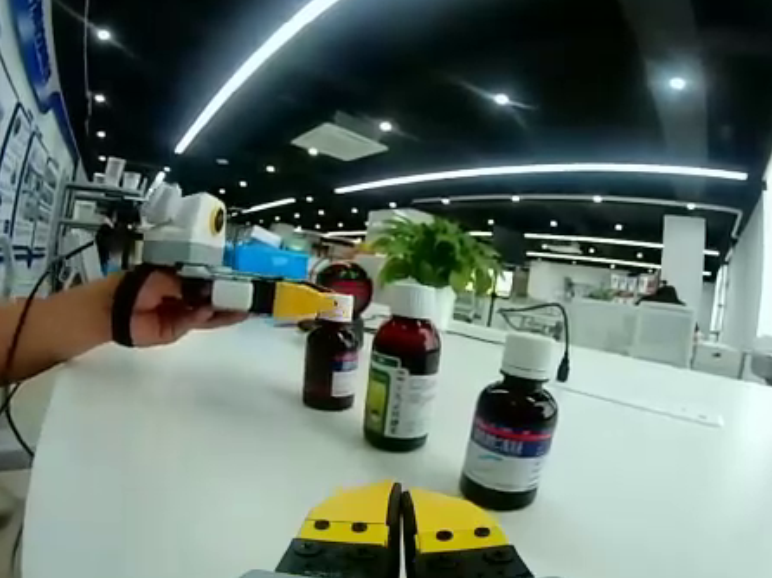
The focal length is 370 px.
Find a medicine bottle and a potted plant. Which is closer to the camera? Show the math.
Medicine bottle: pixel (514, 411), depth ≈ 18.1 cm
Potted plant: pixel (435, 255), depth ≈ 95.1 cm
Compare the depths: 18.1 < 95.1
Closer: medicine bottle
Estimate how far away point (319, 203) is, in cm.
538.8
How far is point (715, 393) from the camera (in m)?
0.493
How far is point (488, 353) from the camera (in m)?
0.701
